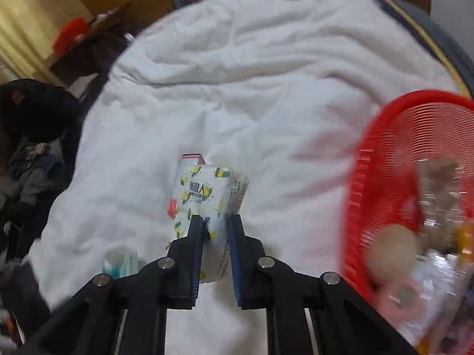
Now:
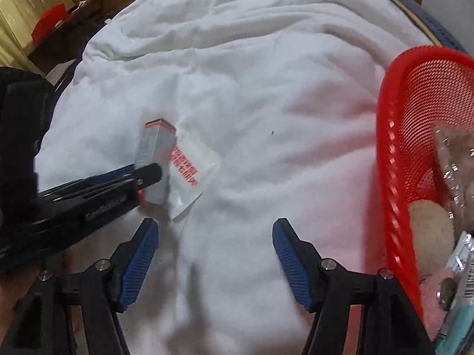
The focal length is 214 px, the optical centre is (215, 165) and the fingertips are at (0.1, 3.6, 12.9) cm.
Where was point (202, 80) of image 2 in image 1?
[227, 117]
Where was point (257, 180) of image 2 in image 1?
[268, 209]
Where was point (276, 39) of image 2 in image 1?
[289, 85]
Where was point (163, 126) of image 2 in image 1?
[200, 160]
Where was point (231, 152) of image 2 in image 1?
[251, 186]
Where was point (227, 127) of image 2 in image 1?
[249, 164]
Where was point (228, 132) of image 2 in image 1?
[249, 169]
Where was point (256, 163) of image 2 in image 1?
[268, 196]
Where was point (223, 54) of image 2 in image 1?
[244, 95]
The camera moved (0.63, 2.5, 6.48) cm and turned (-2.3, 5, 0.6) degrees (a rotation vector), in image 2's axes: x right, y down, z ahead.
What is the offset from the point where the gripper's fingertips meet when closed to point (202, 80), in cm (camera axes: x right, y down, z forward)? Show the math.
In image 1: (227, 117)
Lens distortion: too large to triangulate
Depth ≈ 28.1 cm
Right of the camera ≈ -1.9 cm
Down from the camera ≈ -11.9 cm
From the fingertips = (right, down, depth) - fingertips = (-1.9, -11.9, 28.1) - (0.1, 3.6, 12.9) = (-2.0, -15.5, 15.2) cm
If I closed now, would that point be between the fingertips? no
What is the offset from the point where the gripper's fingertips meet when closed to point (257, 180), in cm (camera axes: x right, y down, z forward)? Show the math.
In image 1: (268, 209)
Lens distortion: too large to triangulate
Depth ≈ 15.3 cm
Right of the camera = (x - centre x) × depth / focal length = (257 - 215) × 15.3 / 214 = 3.0 cm
Down from the camera = (y - centre y) × depth / focal length = (180 - 165) × 15.3 / 214 = 1.1 cm
From the fingertips = (right, down, depth) - fingertips = (3.0, 1.1, 15.3) - (0.1, 3.6, 12.9) = (2.9, -2.5, 2.4) cm
If I closed now, would that point be between the fingertips? no
